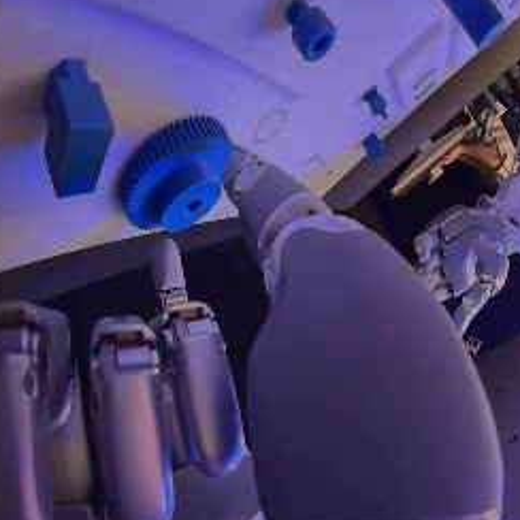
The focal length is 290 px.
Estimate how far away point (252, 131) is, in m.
0.158
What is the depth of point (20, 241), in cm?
11.2
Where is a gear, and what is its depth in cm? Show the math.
Pixel: (180, 173)
Opposite edges: (130, 222), (223, 128)
Apparent size = √((223 − 130)² + (222 − 128)²) = 132 px
True size ≈ 5.6 cm
Distance = focal length × true size / apparent size = 290 × 5.6 / 132 = 12.3 cm
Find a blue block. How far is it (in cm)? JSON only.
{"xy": [75, 122], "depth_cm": 5.6}
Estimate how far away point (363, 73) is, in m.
0.166
